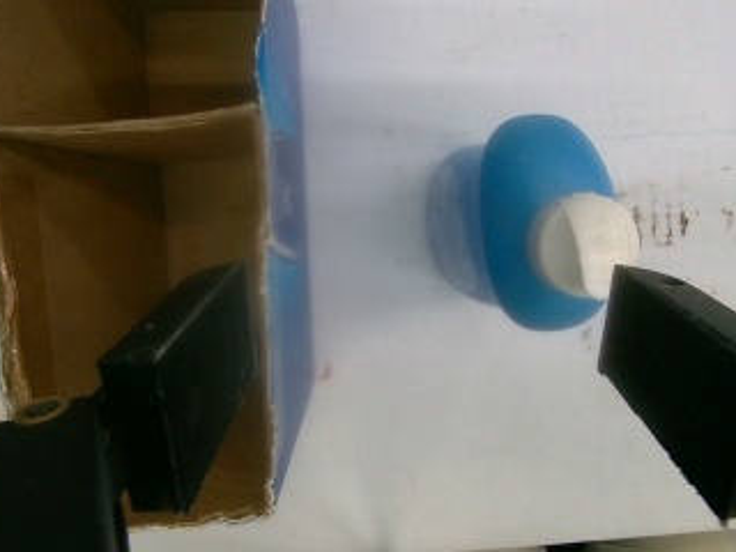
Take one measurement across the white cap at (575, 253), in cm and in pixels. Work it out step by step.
Physical size ~ 3.2 cm
Opposite edges: (554, 285), (610, 201)
Size in pixels = sqrt((610 - 554)**2 + (285 - 201)**2) = 101 px
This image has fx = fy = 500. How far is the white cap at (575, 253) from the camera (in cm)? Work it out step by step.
Distance from the camera = focal length * physical size / size in pixels = 500 * 3.2 / 101 = 15.8 cm
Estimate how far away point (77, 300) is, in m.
0.221
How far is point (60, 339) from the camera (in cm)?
20.7
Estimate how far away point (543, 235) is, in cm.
15.9
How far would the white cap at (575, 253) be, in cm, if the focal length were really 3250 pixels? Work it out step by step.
Distance from the camera = focal length * physical size / size in pixels = 3250 * 3.2 / 101 = 103.0 cm
